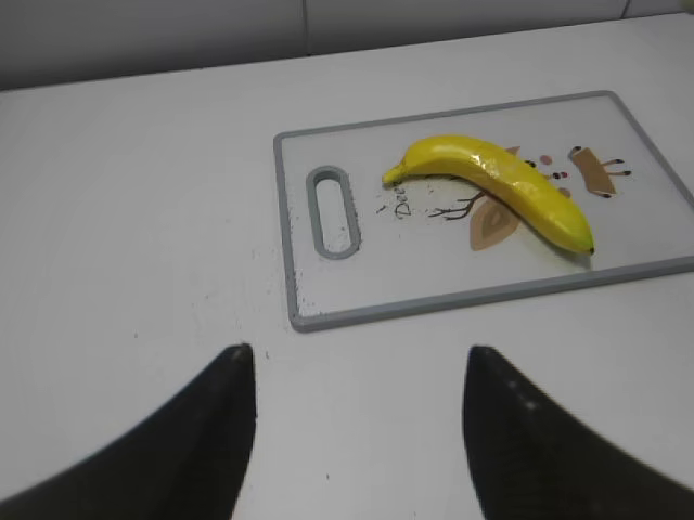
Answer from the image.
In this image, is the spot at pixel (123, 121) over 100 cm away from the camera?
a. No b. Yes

a

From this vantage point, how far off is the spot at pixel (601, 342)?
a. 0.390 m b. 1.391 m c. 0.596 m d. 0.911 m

a

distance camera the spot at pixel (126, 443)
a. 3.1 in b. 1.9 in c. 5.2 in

a

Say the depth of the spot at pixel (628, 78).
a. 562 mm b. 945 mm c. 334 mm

a

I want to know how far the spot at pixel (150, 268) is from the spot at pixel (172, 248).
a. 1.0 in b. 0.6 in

a

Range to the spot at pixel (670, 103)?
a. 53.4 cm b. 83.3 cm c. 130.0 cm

a

